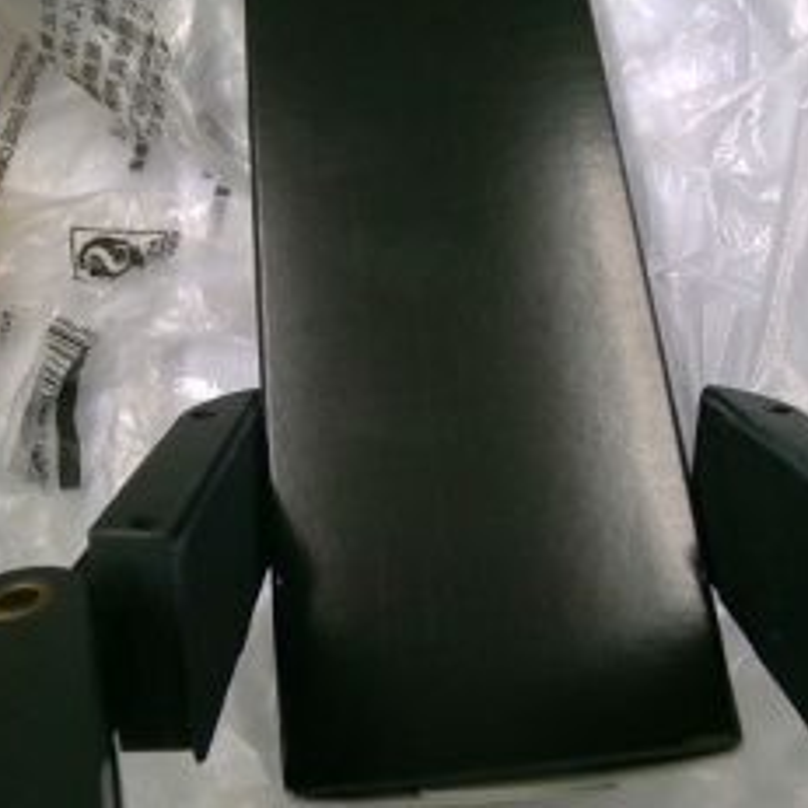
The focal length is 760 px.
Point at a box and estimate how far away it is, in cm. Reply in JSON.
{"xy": [463, 369], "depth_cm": 8.0}
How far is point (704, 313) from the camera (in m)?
0.15
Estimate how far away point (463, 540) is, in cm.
7.5
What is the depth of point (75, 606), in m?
0.06
